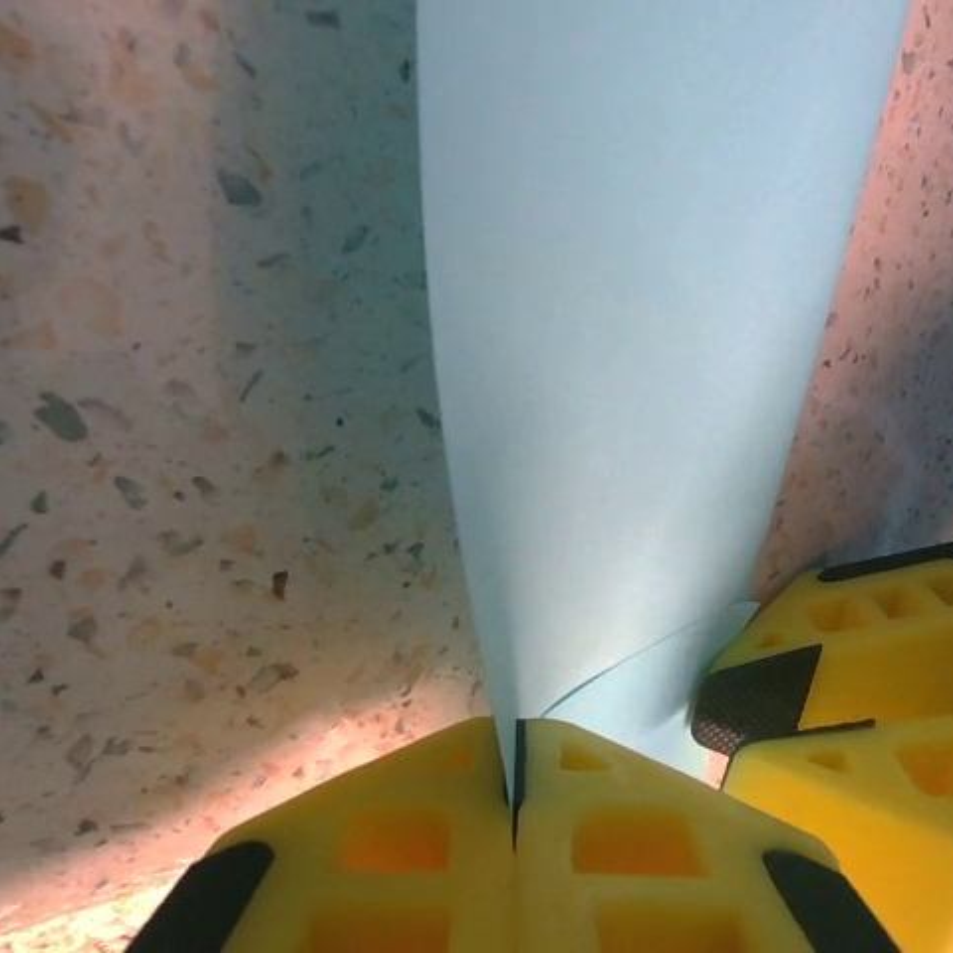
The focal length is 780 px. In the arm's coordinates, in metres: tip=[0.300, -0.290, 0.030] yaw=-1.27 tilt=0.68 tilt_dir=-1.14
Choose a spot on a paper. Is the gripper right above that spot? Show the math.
Paper: at (646, 356)
Going straight down, the gripper lands at: (430, 681)
Gap right in the picture ≈ 0.037 m
Gap up in the picture ≈ 0.041 m
Picture right, in the arm's axes = (cos(yaw), sin(yaw)) = (cos(-1.27), sin(-1.27)) = (0.296, -0.955)
Picture up, in the arm's axes = (-sin(yaw), cos(yaw)) = (0.955, 0.296)
Move = gap right · picture right + gap up · picture up = 0.037 · (0.296, -0.955) + 0.041 · (0.955, 0.296) = (0.050, -0.023) m
Target = tip + move = (0.300, -0.290) + (0.050, -0.023) = (0.350, -0.313) m
Length of the move = √(0.050² + (-0.023)²) = 0.055 m
Lined up (within 0.02 m)? 0.055 ≥ 0.02, so no
